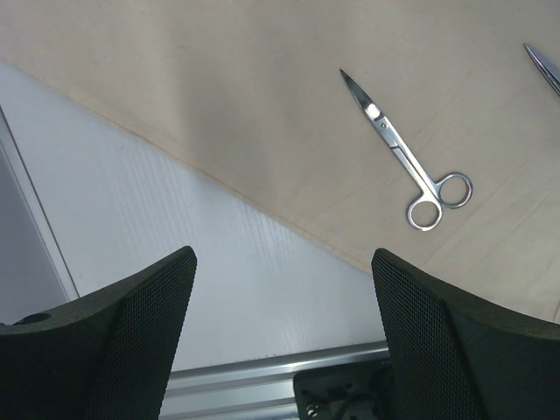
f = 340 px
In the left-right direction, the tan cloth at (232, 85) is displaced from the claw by 3.5 centimetres to the left.
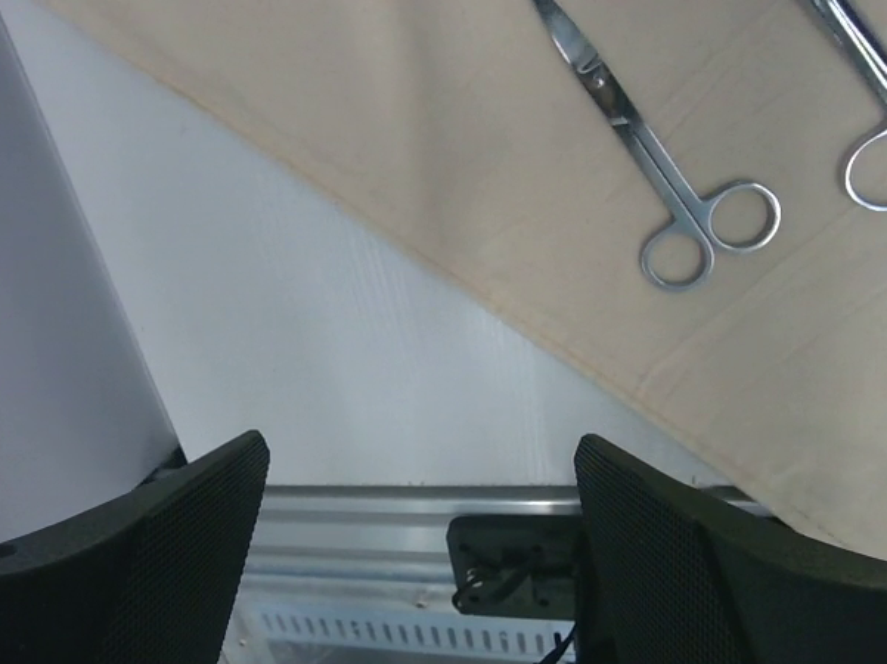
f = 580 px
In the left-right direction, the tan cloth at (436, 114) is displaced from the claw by 0.5 centimetres to the right.
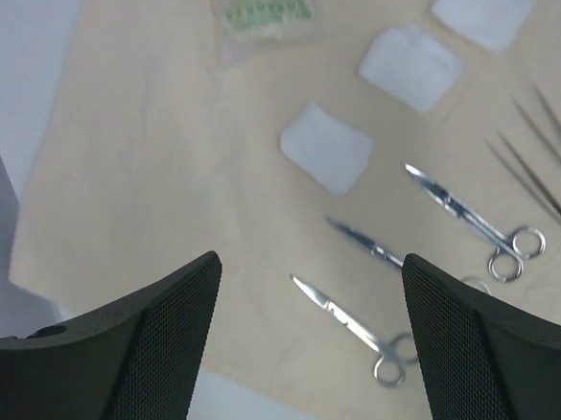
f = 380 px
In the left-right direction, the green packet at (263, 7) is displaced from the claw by 4.2 centimetres to the left.
